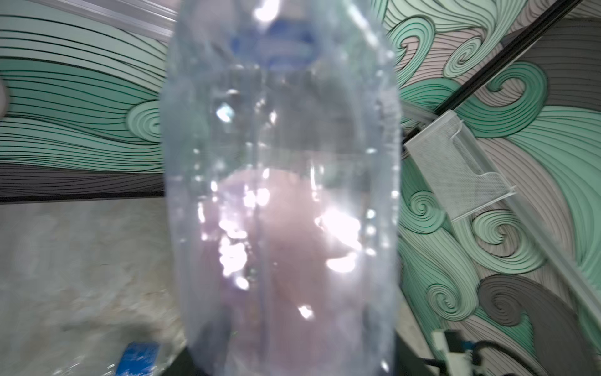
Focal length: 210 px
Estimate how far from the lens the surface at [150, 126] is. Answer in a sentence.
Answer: The camera's distance to the surface at [150, 126] comes out to 16.4 inches.
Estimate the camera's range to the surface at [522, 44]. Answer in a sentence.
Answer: The depth of the surface at [522, 44] is 21.4 inches.
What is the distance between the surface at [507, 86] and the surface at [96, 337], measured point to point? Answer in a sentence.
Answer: A string stretched from the surface at [507, 86] to the surface at [96, 337] would measure 42.6 inches.
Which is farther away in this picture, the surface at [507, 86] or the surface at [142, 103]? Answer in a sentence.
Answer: Of the pair the surface at [507, 86] and the surface at [142, 103], the one farther out is the surface at [507, 86].
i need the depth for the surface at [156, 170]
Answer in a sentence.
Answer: The surface at [156, 170] has a depth from the camera of 20.1 inches.
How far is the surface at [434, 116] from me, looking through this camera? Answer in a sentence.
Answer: The z-distance from the camera to the surface at [434, 116] is 26.8 inches.
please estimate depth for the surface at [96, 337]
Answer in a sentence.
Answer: The distance from the camera to the surface at [96, 337] is 14.2 inches.
